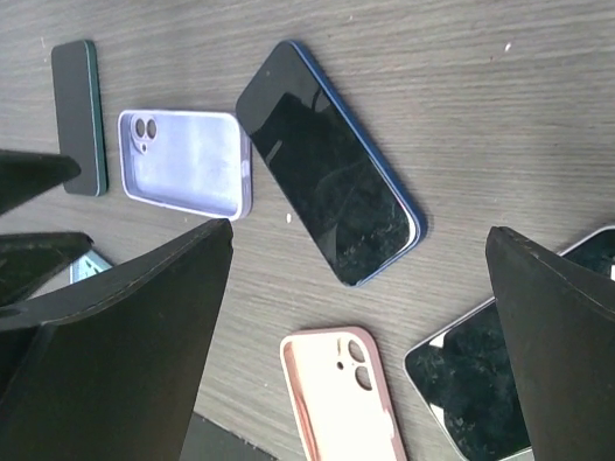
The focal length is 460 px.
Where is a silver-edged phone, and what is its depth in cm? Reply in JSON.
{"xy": [472, 377], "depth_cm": 23.6}
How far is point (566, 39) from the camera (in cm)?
19.9
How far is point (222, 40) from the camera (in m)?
0.319
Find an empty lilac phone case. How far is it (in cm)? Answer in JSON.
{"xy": [182, 163], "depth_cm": 35.7}
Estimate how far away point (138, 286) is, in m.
0.089
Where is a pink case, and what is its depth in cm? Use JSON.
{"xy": [341, 391], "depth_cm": 29.4}
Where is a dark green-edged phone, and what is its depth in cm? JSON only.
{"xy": [79, 116], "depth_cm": 42.7}
